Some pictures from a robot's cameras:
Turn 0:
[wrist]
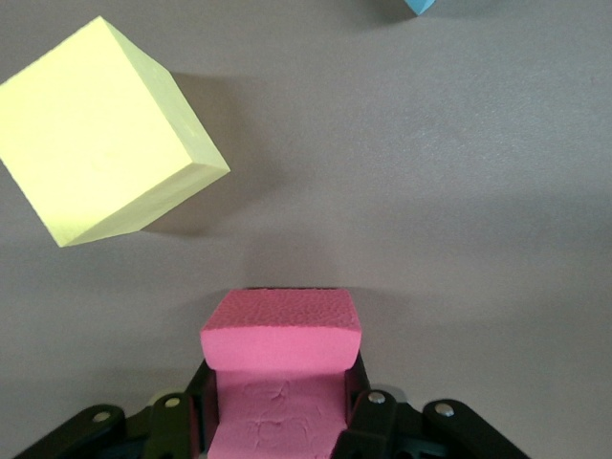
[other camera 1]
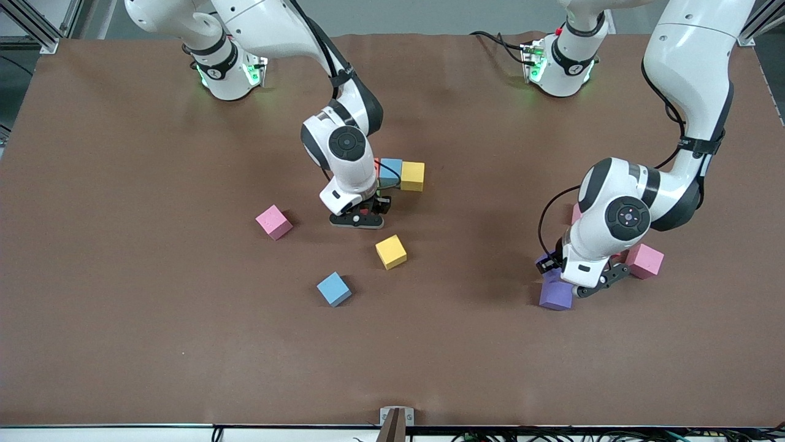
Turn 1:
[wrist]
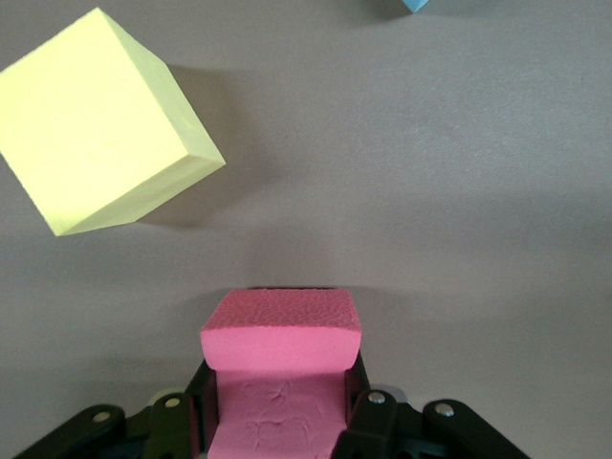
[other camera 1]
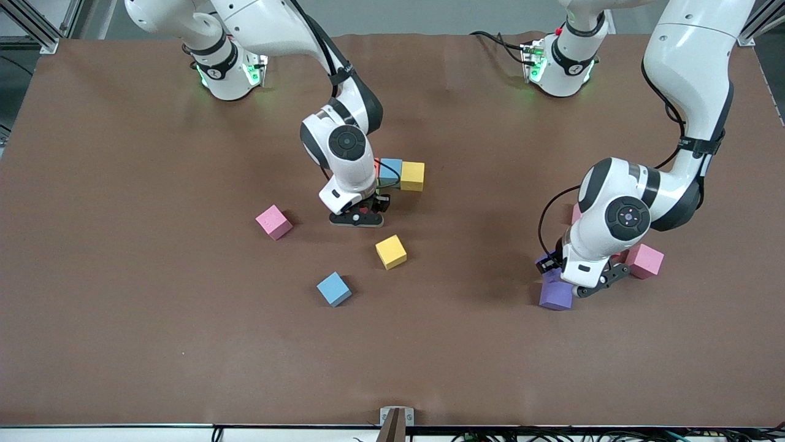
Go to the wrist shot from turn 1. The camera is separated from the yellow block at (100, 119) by one hundred thirty-two millimetres.
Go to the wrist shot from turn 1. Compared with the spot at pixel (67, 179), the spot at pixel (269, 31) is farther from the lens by fifty-three millimetres.
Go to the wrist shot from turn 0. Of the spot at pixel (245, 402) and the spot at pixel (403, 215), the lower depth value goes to the spot at pixel (245, 402).
